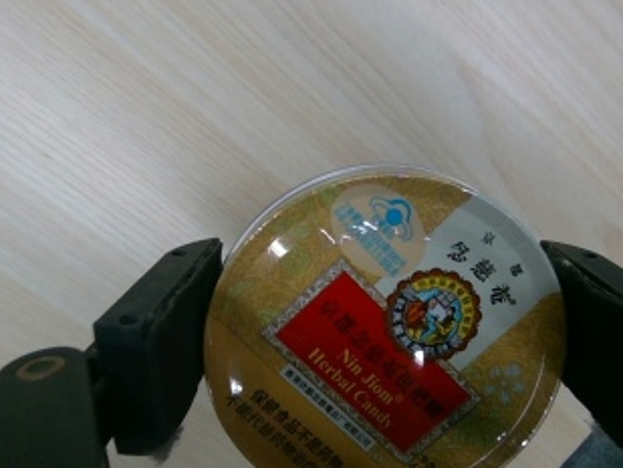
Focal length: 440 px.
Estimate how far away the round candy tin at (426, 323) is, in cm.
7.4
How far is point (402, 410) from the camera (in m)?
0.075
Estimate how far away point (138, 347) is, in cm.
6.1
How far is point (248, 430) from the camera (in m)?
0.074
